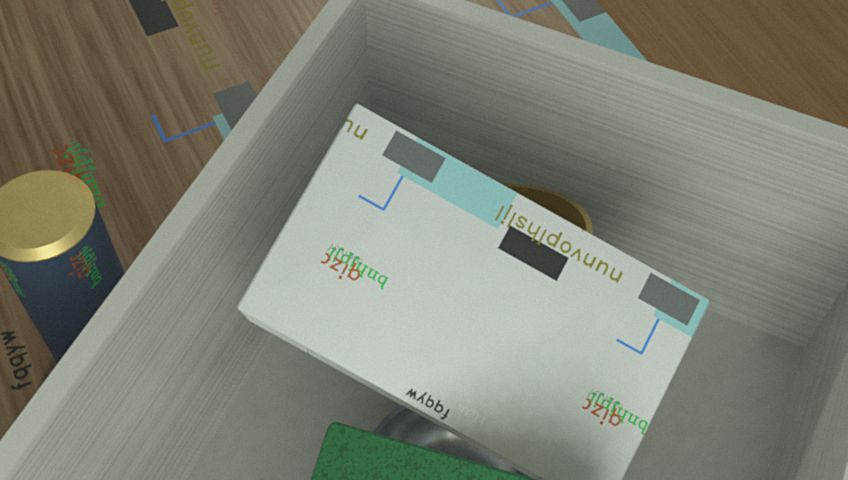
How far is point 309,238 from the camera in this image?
1.361ft

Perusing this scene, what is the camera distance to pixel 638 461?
0.57 m

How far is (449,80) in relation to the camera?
1.852ft

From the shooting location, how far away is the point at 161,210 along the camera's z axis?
2.170 feet

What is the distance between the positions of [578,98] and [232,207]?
0.597 ft

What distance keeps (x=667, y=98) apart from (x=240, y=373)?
269 mm

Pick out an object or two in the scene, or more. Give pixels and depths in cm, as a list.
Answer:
- box (473, 306): 41.7 cm

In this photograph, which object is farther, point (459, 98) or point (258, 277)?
point (459, 98)

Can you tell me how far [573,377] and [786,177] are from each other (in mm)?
173

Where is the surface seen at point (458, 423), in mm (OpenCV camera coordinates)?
(13, 71, 410)

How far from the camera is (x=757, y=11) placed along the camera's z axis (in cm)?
191.0

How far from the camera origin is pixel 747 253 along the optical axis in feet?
1.86

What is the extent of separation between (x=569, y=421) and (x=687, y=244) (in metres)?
0.20

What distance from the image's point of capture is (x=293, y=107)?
0.51 metres

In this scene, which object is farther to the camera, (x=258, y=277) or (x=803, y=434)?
(x=803, y=434)

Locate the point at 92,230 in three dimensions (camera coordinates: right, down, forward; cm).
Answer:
(-15.8, -0.5, 50.0)

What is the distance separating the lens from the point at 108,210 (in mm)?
661

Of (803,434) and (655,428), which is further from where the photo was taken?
(655,428)
